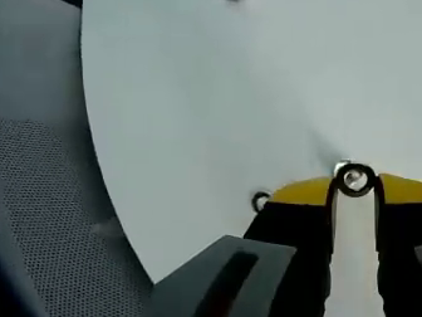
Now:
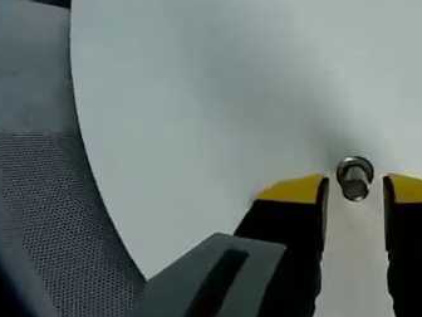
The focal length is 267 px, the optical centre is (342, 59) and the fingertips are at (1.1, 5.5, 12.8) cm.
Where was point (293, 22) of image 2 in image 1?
[296, 58]
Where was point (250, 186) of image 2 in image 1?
[249, 187]
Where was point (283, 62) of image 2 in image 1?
[287, 87]
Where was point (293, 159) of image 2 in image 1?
[290, 162]
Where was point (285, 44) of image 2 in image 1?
[290, 74]
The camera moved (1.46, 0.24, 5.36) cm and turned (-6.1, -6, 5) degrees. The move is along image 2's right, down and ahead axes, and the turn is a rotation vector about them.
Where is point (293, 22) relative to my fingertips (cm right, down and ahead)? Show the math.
Match in image 1: (296, 58)
Lens distortion: small
With the camera's turn undone = (296, 58) rotated by (6.1, 6, -5) degrees = (323, 32)
Parallax in x = 323 − 293 = 30 px
Pixels from centre = 323 − 342 = -19 px
Depth = (focal length × move right − pixels from centre × move ahead) ÷ parallax = (267 × 1.46 − (-19) × 5.36) ÷ 30 = (389.82 − (-101.84)) ÷ 30 = 491.66 ÷ 30 = 16.4 cm
Right of the camera = (x − centre x) × depth ÷ focal length = (293 − 342) × 16.4 ÷ 267 = -3.0 cm
Down from the camera = (y − centre y) × depth ÷ focal length = (22 − 59) × 16.4 ÷ 267 = -2.3 cm
From the fingertips = (right, down, depth) − fingertips = (-3.0, -2.3, 16.4) − (1.1, 5.5, 12.8) = (-4.1, -7.8, 3.6) cm
Would the fingertips close on that exact spot? no
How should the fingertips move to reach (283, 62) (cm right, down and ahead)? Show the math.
Match in image 1: (287, 87)
Lens distortion: small
With the camera's turn undone = (287, 87) rotated by (6.1, 6, -5) degrees = (317, 62)
Parallax in x = 317 − 283 = 34 px
Pixels from centre = 317 − 342 = -25 px
Depth = (focal length × move right − pixels from centre × move ahead) ÷ parallax = (267 × 1.46 − (-25) × 5.36) ÷ 34 = (389.82 − (-134)) ÷ 34 = 523.82 ÷ 34 = 15.4 cm
Right of the camera = (x − centre x) × depth ÷ focal length = (283 − 342) × 15.4 ÷ 267 = -3.4 cm
Down from the camera = (y − centre y) × depth ÷ focal length = (62 − 59) × 15.4 ÷ 267 = 0.2 cm
From the fingertips = (right, down, depth) − fingertips = (-3.4, 0.2, 15.4) − (1.1, 5.5, 12.8) = (-4.5, -5.3, 2.6) cm
Would the fingertips close on that exact spot? no
